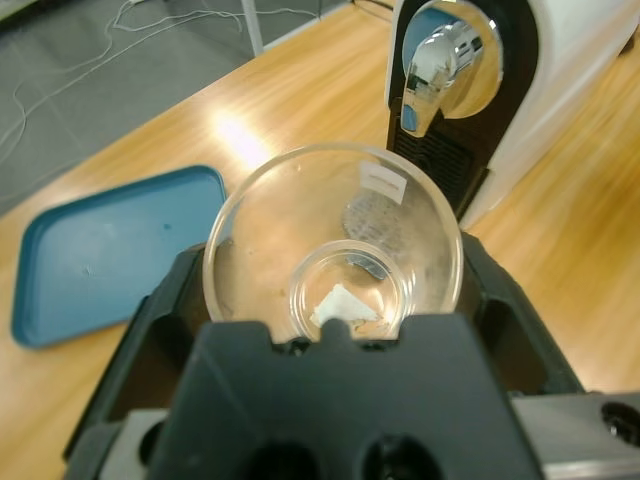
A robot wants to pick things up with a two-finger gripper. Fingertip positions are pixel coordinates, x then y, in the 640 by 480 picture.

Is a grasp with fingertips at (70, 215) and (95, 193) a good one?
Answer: No

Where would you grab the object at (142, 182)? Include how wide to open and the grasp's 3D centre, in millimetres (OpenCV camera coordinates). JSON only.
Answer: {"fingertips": [[115, 180], [116, 209]], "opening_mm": 48, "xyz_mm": [-259, -79, 363]}

